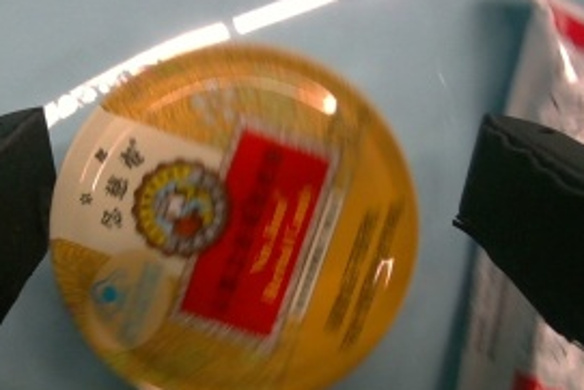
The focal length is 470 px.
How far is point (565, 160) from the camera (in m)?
0.069
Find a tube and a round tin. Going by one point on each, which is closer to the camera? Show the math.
Tube: pixel (509, 328), depth ≈ 10.2 cm
Round tin: pixel (235, 231), depth ≈ 8.1 cm
Comparison: 8.1 < 10.2
Answer: round tin
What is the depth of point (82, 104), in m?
0.108
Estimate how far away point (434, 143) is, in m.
0.117
